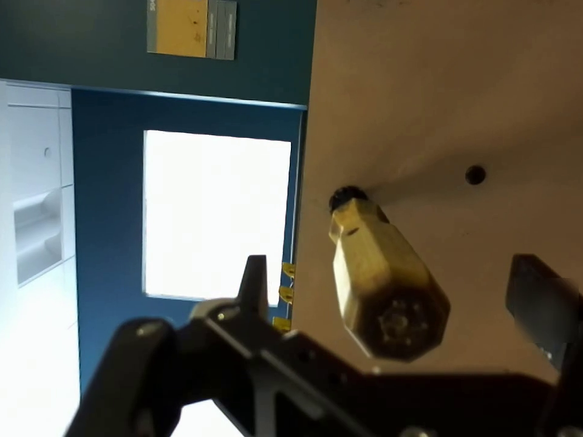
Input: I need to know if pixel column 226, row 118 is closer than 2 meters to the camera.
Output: no
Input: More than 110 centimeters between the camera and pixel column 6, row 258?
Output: yes
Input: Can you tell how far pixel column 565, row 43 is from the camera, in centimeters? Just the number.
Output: 27.8
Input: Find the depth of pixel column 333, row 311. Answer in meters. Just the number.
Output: 0.330
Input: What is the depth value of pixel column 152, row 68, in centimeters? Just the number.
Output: 183.5
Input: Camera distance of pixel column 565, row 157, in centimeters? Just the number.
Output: 29.6
